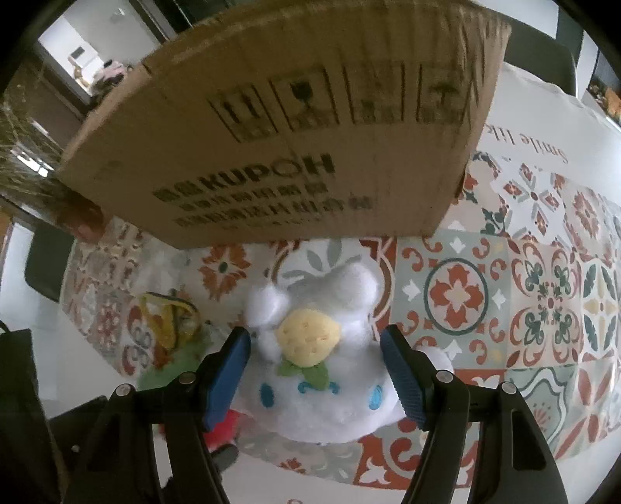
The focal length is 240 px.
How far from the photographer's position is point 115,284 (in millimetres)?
238

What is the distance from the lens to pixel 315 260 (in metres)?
0.18

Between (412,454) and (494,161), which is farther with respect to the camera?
(494,161)

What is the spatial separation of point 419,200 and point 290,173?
0.220ft

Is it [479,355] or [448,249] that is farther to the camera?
[448,249]

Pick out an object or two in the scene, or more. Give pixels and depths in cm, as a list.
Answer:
- cardboard box (291, 135): 7.7 cm
- white plush (321, 411): 9.2 cm
- yellow strawberry (308, 337): 9.8 cm

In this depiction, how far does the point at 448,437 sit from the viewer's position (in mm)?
46

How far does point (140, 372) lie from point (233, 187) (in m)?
0.22

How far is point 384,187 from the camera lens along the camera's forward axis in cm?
10.5

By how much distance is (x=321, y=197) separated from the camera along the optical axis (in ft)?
0.39

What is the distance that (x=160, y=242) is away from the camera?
0.23 m

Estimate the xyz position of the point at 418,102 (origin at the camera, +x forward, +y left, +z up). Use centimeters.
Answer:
(5.7, -3.3, 5.2)

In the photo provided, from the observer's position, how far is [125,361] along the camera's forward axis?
198 mm

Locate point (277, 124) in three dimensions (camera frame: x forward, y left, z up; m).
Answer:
(0.072, 0.013, 0.049)

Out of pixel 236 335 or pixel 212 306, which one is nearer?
pixel 236 335

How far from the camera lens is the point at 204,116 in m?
0.07

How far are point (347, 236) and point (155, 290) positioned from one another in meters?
0.20

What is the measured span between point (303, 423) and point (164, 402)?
0.205 feet
